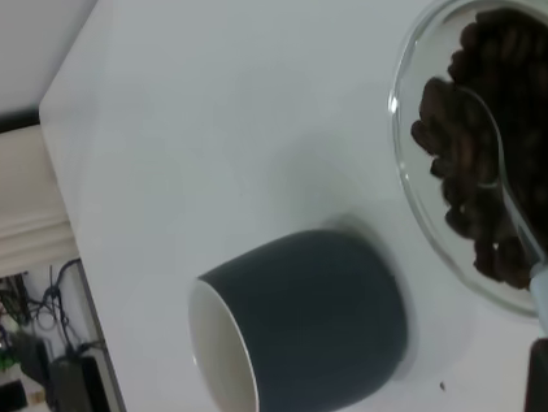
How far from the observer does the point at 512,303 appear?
0.210m

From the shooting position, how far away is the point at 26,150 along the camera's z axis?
936 millimetres

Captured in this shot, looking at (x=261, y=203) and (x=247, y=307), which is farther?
(x=261, y=203)

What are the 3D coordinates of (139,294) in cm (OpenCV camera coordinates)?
(-13.1, 8.6, 78.1)

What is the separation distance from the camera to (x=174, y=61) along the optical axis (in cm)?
55.6

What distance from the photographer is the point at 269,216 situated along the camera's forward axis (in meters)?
0.492

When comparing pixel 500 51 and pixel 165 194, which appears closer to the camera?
pixel 500 51

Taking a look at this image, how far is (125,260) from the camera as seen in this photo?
0.794 meters

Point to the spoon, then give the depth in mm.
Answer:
[505, 200], 212 mm

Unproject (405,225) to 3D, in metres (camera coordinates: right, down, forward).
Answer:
(0.062, 0.009, 0.371)

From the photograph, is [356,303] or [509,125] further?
[356,303]

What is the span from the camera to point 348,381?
376 millimetres

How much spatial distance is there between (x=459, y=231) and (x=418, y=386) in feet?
0.639

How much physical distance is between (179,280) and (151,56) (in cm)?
19.0

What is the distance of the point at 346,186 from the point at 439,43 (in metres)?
0.197

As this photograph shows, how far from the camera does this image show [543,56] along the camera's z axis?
19.1 centimetres

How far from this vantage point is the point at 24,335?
75.30 inches

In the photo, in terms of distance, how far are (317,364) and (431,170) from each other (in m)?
0.158

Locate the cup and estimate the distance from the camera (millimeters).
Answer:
(298,330), 358 millimeters
